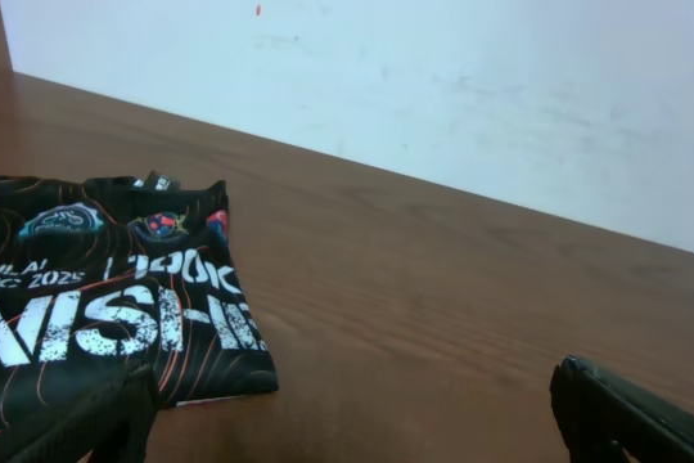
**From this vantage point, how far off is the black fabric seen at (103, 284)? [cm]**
26.4 centimetres

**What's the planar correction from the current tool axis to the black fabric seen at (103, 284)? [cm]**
left 16.1 centimetres and down 7.4 centimetres

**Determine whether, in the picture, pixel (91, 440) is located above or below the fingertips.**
below

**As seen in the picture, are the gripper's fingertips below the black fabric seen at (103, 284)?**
yes

